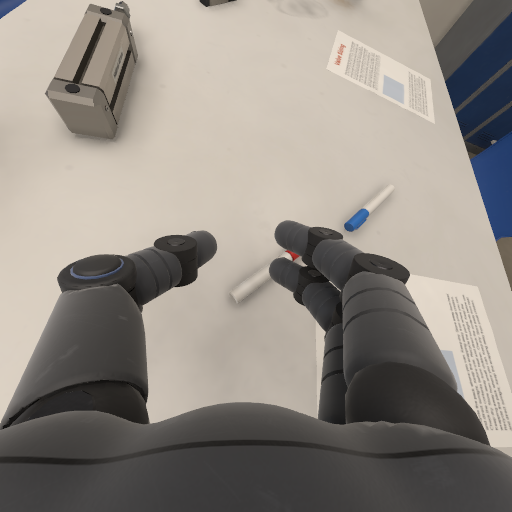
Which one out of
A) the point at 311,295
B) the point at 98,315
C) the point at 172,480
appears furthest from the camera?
the point at 311,295

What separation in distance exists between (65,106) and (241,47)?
1.213ft

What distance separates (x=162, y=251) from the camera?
10.9cm

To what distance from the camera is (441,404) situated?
1.53 inches

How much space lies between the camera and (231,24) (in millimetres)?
437

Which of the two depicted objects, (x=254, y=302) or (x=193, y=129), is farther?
(x=193, y=129)

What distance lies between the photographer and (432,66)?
0.617 m

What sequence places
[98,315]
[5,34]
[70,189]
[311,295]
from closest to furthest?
1. [98,315]
2. [311,295]
3. [70,189]
4. [5,34]

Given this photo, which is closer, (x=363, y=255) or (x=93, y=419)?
(x=93, y=419)

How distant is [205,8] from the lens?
0.435 metres

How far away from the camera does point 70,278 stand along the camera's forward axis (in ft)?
0.257

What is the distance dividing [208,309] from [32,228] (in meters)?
0.203

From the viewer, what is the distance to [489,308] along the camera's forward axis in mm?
329

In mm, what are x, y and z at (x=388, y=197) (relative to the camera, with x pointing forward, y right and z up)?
(364, 237, 105)

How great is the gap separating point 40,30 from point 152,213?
14.01 inches

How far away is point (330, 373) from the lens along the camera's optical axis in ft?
0.266

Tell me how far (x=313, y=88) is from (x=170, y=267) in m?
0.507

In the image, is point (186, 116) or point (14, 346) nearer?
point (14, 346)

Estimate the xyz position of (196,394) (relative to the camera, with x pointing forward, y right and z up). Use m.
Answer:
(0.198, -0.058, -0.135)

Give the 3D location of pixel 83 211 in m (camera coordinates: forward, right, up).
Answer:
(0.232, -0.197, 0.051)

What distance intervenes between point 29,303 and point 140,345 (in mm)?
217

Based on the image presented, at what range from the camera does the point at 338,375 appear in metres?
0.077

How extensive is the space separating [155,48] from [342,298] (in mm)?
510
